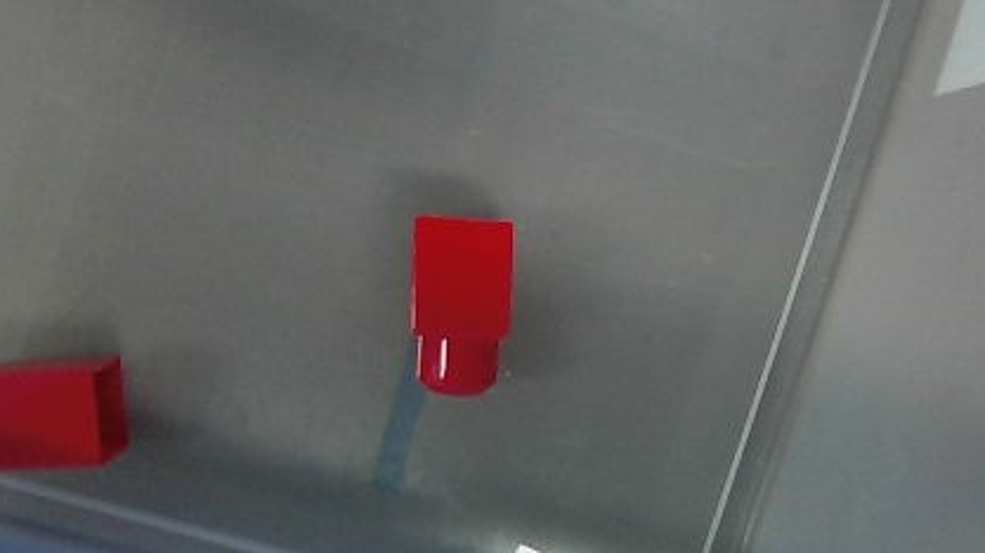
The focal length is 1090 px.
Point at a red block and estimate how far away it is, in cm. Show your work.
Position in the image: (20, 417)
Edges: (17, 365), (23, 469)
Apparent size = sqrt((23 - 17)^2 + (469 - 365)^2) = 104 px
Physical size ≈ 3.2 cm
Distance = focal length * physical size / apparent size = 1090 * 3.2 / 104 = 33.5 cm
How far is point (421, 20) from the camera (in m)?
0.360
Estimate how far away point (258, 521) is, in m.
0.372
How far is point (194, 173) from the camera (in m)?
0.356
